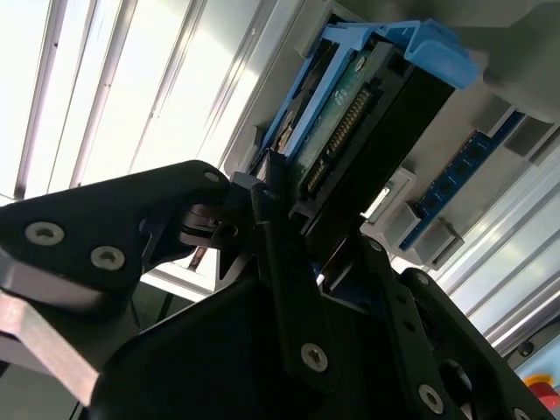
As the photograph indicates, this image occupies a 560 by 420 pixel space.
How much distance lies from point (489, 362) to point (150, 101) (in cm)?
25.5

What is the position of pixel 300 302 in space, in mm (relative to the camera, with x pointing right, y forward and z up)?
(5, 76, -21)

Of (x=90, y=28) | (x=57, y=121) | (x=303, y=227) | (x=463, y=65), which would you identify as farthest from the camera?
(x=57, y=121)

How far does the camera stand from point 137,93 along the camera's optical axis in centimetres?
25.4

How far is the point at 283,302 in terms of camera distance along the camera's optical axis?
7.3 centimetres

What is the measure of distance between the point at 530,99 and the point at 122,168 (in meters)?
0.272

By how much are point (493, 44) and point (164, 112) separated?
0.214m

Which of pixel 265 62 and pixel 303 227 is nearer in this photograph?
pixel 303 227

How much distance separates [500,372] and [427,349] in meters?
0.024

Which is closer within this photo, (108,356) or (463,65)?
(108,356)

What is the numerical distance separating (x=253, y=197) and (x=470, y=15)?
214 mm

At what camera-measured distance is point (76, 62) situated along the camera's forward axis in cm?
24.4

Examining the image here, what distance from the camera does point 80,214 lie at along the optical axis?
0.074 m

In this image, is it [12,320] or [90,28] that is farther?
[90,28]

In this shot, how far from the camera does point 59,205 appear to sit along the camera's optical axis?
74 mm

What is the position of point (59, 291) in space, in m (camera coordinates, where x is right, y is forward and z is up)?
(-0.039, 0.061, -0.015)

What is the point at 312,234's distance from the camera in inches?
4.52

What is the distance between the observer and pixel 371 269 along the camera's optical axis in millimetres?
106

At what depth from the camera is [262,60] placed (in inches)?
9.61

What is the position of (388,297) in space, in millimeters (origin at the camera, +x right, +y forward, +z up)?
(29, 93, -24)

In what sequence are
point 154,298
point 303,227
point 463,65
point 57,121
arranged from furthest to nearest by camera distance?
point 154,298
point 57,121
point 303,227
point 463,65

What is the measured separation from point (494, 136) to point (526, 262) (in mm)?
162

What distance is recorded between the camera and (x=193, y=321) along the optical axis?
69 millimetres
